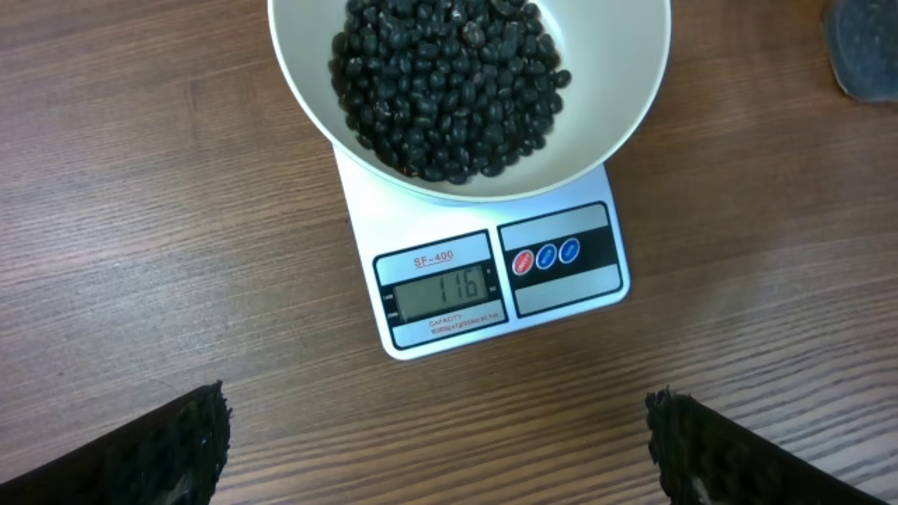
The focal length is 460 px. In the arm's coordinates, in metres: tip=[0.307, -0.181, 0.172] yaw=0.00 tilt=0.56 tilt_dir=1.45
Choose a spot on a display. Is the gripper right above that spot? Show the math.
Display: pixel (451, 289)
Where the gripper would land: (426, 342)
Gap right in the image ~ 0.013 m
Gap up in the image ~ 0.029 m
Image right, in the arm's axes = (cos(yaw), sin(yaw)) = (cos(0.00), sin(0.00)) = (1.000, 0.000)
Image up, in the arm's axes = (-sin(yaw), cos(yaw)) = (0.000, 1.000)
Move = gap right * image right + gap up * image up = 0.013 * (1.000, 0.000) + 0.029 * (0.000, 1.000) = (0.013, 0.029) m
New position = tip + move = (0.307, -0.181) + (0.013, 0.029) = (0.320, -0.152) m
Distance to move = sqrt(0.013**2 + 0.029**2) = 0.032 m
Lined up (within 0.02 m)? 0.032 >= 0.02, so no
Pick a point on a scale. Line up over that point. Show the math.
Scale: pixel (481, 268)
Where the gripper would land: (426, 342)
Gap right in the image ~ 0.031 m
Gap up in the image ~ 0.042 m
Image right, in the arm's axes = (cos(yaw), sin(yaw)) = (cos(0.00), sin(0.00)) = (1.000, 0.000)
Image up, in the arm's axes = (-sin(yaw), cos(yaw)) = (0.000, 1.000)
Move = gap right * image right + gap up * image up = 0.031 * (1.000, 0.000) + 0.042 * (0.000, 1.000) = (0.031, 0.042) m
New position = tip + move = (0.307, -0.181) + (0.031, 0.042) = (0.338, -0.139) m
Distance to move = sqrt(0.031**2 + 0.042**2) = 0.052 m
Lined up to begin with (within 0.02 m)? 0.052 >= 0.02, so no
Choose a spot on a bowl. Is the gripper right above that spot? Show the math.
Bowl: pixel (609, 32)
Where the gripper would land: (426, 342)
Gap right in the image ~ 0.087 m
Gap up in the image ~ 0.158 m
Image right, in the arm's axes = (cos(yaw), sin(yaw)) = (cos(0.00), sin(0.00)) = (1.000, 0.000)
Image up, in the arm's axes = (-sin(yaw), cos(yaw)) = (0.000, 1.000)
Move = gap right * image right + gap up * image up = 0.087 * (1.000, 0.000) + 0.158 * (0.000, 1.000) = (0.087, 0.158) m
New position = tip + move = (0.307, -0.181) + (0.087, 0.158) = (0.394, -0.023) m
Distance to move = sqrt(0.087**2 + 0.158**2) = 0.180 m
Lined up (within 0.02 m)? 0.180 >= 0.02, so no
